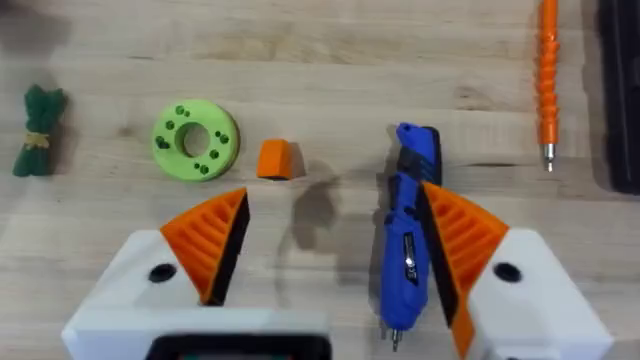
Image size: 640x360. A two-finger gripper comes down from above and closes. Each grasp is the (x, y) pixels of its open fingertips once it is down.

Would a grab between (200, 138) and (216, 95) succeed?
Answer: Yes

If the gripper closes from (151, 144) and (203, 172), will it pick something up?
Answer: No

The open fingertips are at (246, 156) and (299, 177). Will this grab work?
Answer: Yes

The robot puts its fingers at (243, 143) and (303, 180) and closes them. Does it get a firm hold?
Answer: Yes

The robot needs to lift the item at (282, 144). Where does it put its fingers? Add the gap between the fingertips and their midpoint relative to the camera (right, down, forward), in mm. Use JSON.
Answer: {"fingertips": [[251, 158], [297, 157]], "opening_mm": 44, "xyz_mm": [-47, -16, 344]}

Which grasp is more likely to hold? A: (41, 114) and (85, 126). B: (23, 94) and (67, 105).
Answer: B

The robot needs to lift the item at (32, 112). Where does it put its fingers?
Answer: [[12, 133], [67, 136]]

